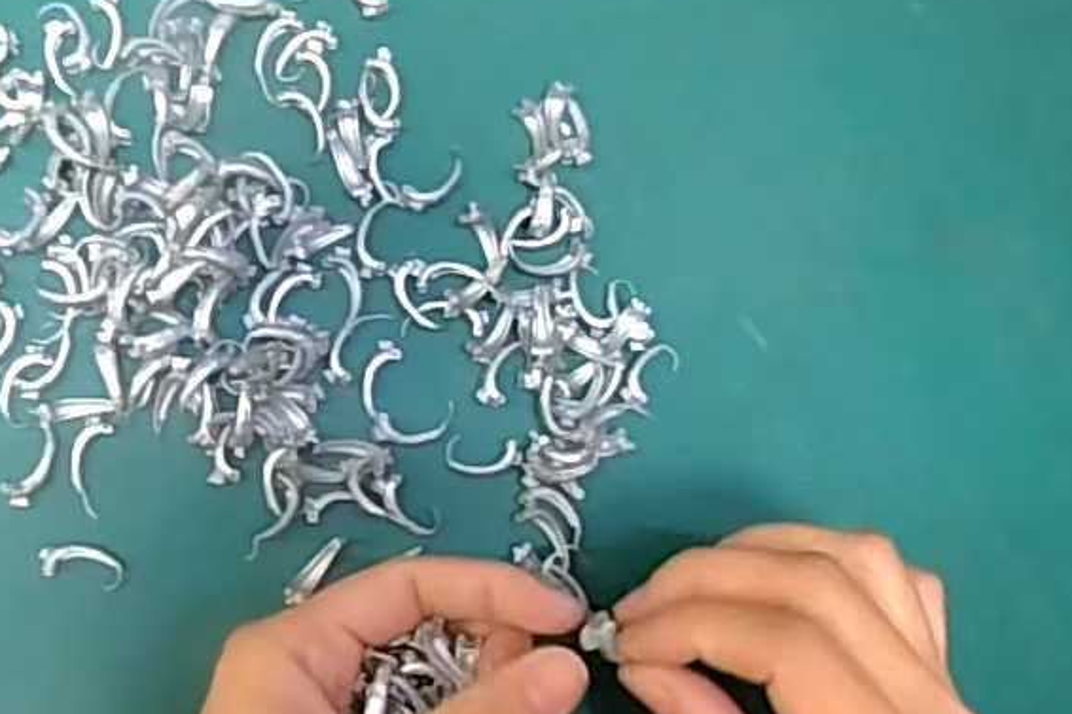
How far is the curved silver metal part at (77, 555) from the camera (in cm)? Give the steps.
Edge pixels: (38, 554), (127, 573)
True size: about 2.4 cm
Size in pixels = sqrt((127 - 38)^2 + (573 - 554)^2) = 91 px
Focal length: about 1100 px
Depth = focal length * true size / size in pixels = 1100 * 2.4 / 91 = 29.0 cm
